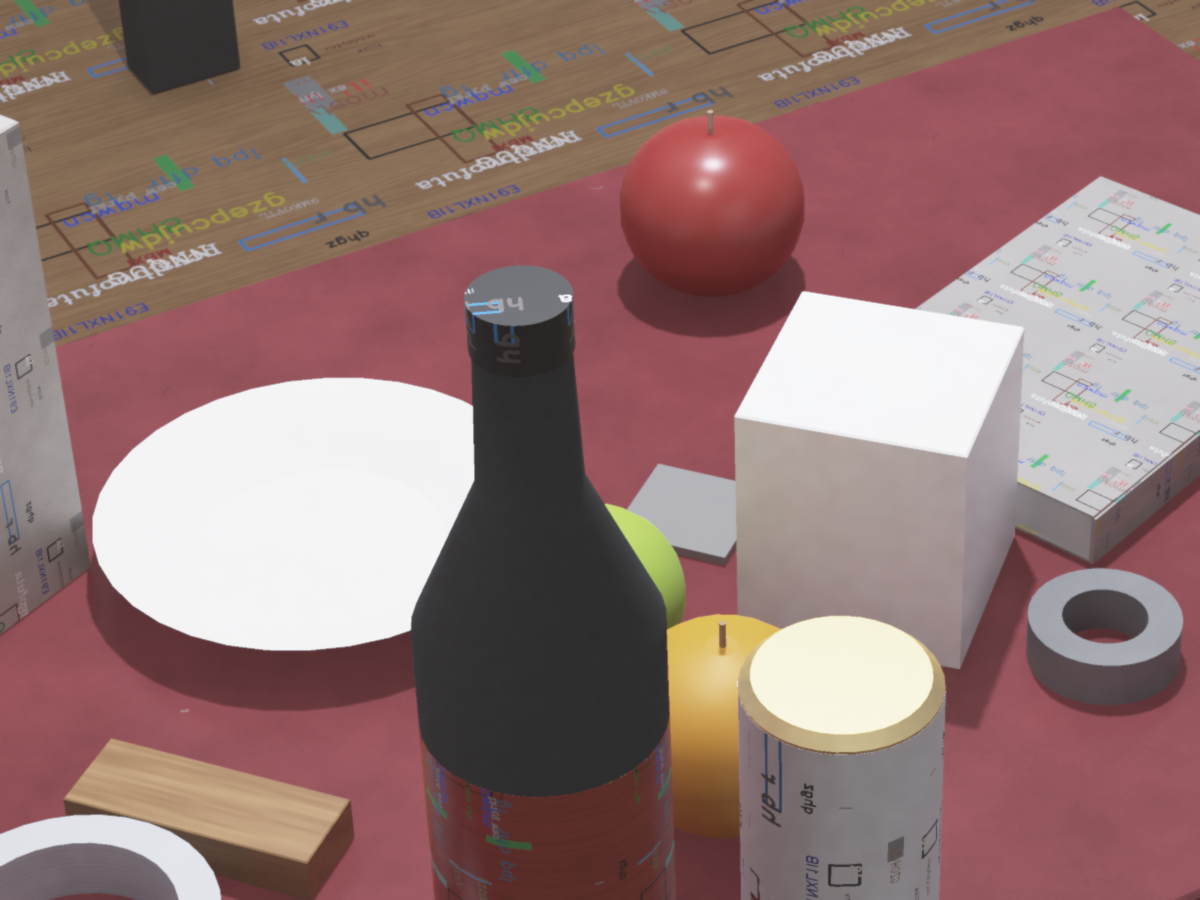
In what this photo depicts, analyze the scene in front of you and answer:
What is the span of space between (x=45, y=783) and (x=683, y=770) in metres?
0.24

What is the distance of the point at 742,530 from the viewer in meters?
1.24

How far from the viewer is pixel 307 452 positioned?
1.35m

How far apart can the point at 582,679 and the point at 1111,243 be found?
55.3 centimetres

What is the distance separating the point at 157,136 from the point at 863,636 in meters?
2.09

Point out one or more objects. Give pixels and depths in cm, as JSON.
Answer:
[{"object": "bottle", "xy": [540, 641], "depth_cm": 94.6}, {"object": "plate", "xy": [289, 512], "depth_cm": 132.9}]

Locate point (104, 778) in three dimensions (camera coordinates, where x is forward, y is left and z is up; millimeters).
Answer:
(1182, 177, -117)

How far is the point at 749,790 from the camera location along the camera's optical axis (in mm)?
1065

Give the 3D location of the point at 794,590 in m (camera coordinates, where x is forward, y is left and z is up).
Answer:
(1.246, -0.073, -0.053)

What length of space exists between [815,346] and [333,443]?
0.739 ft

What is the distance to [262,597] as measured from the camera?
1.29 m

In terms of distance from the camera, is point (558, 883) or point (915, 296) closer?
point (558, 883)

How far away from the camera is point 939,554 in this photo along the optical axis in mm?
1212

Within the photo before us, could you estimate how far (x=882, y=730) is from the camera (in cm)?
103.2

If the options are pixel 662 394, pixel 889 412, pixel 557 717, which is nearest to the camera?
pixel 557 717

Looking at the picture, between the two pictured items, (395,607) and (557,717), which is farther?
(395,607)

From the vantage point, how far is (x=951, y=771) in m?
1.20

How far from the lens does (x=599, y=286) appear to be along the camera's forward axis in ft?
4.79
